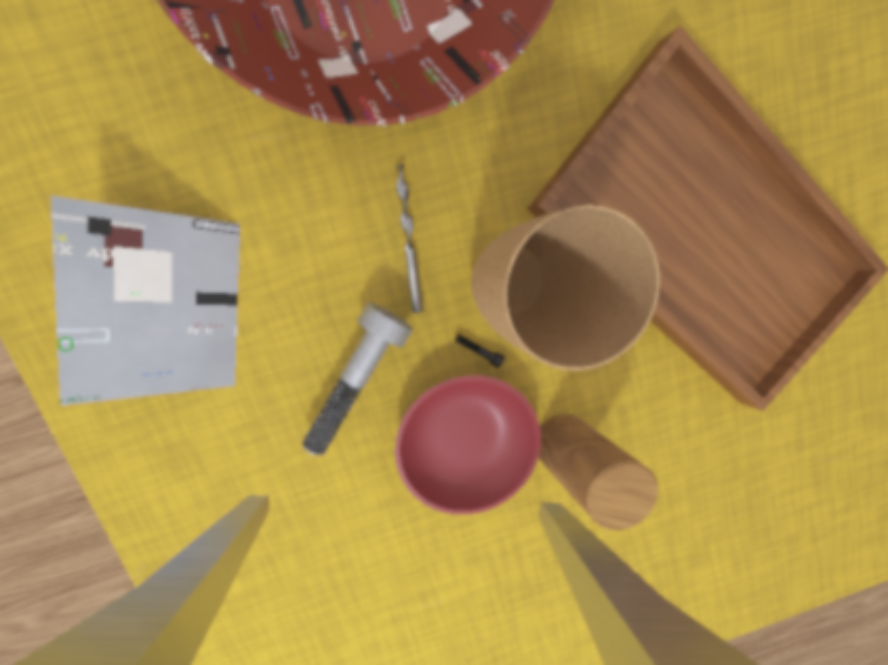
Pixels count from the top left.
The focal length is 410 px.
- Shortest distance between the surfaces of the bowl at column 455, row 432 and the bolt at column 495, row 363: 12 mm
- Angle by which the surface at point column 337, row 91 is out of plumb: 44 degrees
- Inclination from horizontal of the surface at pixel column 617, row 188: 0 degrees
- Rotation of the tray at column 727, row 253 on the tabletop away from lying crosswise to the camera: 39 degrees
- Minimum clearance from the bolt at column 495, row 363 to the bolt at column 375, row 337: 30 mm
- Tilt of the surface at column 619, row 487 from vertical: 90 degrees
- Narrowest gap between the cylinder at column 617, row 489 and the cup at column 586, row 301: 65 mm
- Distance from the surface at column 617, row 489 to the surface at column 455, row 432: 96 mm
